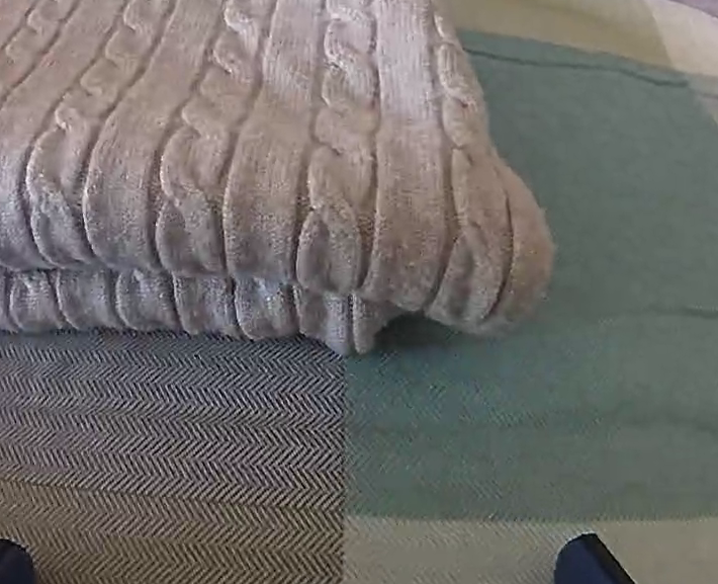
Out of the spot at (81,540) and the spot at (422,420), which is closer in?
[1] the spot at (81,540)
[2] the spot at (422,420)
1
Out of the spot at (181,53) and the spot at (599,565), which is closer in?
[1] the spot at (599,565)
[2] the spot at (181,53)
1
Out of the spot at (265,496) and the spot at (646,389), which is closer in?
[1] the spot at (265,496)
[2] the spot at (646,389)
1
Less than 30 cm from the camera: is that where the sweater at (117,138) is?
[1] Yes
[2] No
1
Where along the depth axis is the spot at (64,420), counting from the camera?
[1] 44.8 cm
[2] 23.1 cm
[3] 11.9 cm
3
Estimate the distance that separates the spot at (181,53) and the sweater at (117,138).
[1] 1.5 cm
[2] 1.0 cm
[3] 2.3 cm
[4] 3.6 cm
4
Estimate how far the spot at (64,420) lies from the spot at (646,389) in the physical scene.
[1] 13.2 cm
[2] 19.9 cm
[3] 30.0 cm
1
